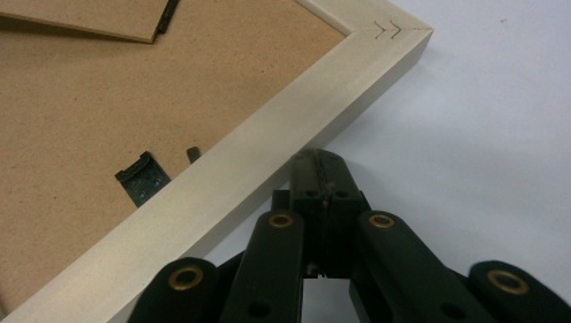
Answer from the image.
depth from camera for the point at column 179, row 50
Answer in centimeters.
About 13.7 centimeters.

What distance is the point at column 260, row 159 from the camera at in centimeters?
9.0 centimeters.

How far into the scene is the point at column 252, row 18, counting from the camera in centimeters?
Estimated at 13.9 centimeters.

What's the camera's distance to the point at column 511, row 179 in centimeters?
It's 11.1 centimeters away.

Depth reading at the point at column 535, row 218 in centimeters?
Approximately 10.5 centimeters.

